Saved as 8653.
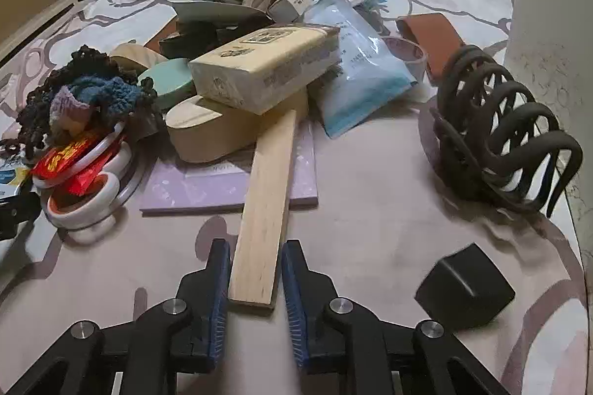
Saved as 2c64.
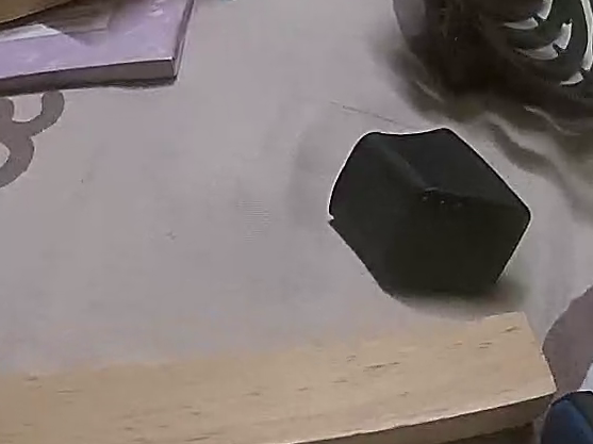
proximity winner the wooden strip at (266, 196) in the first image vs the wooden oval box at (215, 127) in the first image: wooden strip
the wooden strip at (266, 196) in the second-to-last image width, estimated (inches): 0.7
